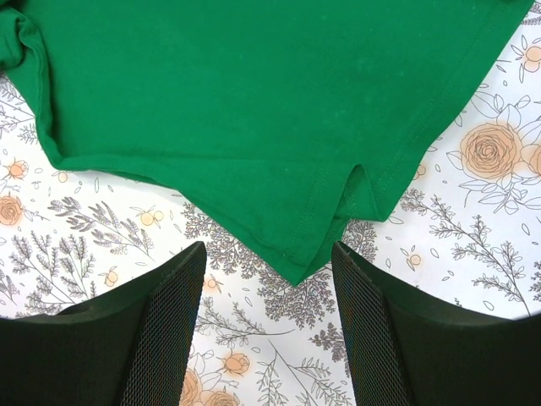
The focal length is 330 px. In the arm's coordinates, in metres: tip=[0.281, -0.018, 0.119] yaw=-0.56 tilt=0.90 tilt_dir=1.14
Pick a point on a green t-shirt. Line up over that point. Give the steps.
Green t-shirt: at (292, 114)
Spot straight below the gripper: (289, 235)
Offset right in the image ≈ 0.001 m
Offset up in the image ≈ 0.091 m
Image right, in the arm's axes = (cos(yaw), sin(yaw)) = (cos(-0.56), sin(-0.56)) = (0.847, -0.531)
Image up, in the arm's axes = (-sin(yaw), cos(yaw)) = (0.531, 0.847)
Move = offset right · image right + offset up · image up = 0.001 · (0.847, -0.531) + 0.091 · (0.531, 0.847) = (0.049, 0.077) m
New position = tip + move = (0.281, -0.018) + (0.049, 0.077) = (0.330, 0.059) m
Length of the move = √(0.049² + 0.077²) = 0.091 m
Lined up already (within 0.02 m)? 0.091 ≥ 0.02, so no
